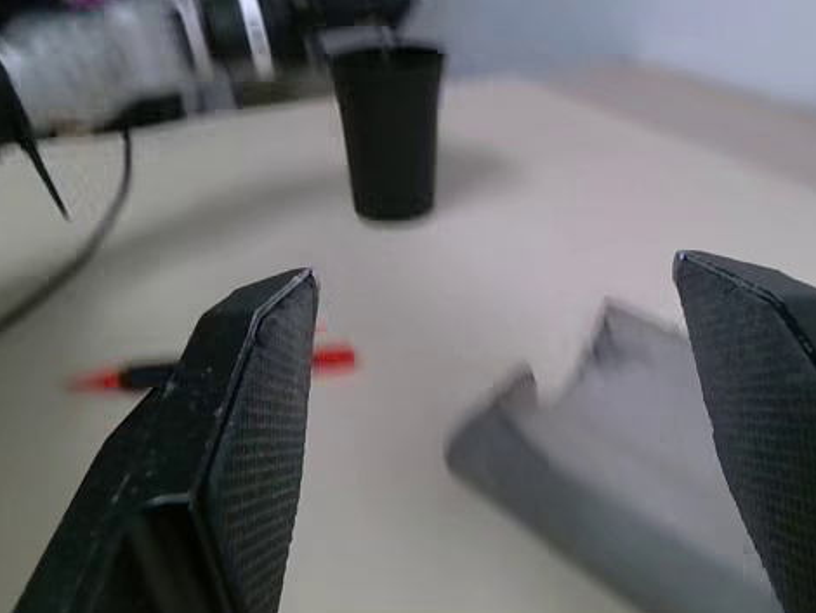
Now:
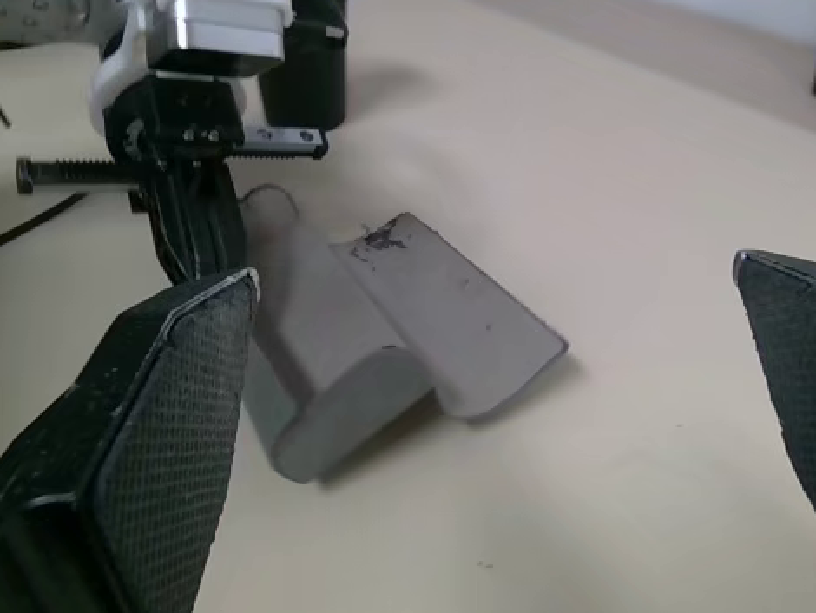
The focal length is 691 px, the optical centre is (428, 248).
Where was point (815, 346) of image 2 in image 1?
on the gripper
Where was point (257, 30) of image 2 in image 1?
moved
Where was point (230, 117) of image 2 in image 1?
moved
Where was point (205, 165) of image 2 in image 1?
moved
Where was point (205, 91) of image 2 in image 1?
moved
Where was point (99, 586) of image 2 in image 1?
on the gripper
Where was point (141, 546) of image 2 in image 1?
on the gripper
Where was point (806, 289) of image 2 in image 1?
on the gripper
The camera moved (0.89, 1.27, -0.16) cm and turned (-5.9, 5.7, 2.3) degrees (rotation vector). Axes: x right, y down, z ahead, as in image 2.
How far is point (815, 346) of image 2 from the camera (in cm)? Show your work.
Match in image 1: it moves with the camera, so can't triangulate
Depth ~ 8.1 cm
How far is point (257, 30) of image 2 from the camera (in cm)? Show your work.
Match in image 1: it moved, so can't triangulate
Depth ~ 25.2 cm
